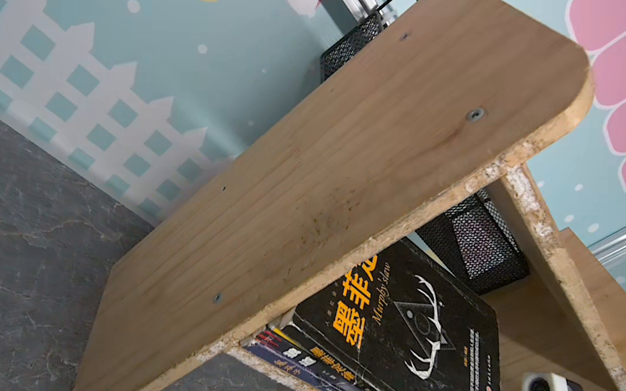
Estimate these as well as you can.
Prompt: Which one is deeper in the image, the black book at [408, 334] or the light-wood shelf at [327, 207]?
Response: The black book is further.

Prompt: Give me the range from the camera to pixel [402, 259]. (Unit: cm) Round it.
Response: Estimated at 36 cm.

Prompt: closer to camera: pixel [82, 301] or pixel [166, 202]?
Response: pixel [82, 301]

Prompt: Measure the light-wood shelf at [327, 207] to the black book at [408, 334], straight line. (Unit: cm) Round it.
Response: Best guess: 14 cm.

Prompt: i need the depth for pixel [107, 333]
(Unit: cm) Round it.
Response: It's 39 cm away.

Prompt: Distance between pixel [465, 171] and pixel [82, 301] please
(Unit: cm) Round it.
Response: Around 42 cm.

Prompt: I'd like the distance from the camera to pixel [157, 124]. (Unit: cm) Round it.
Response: 55 cm or so.

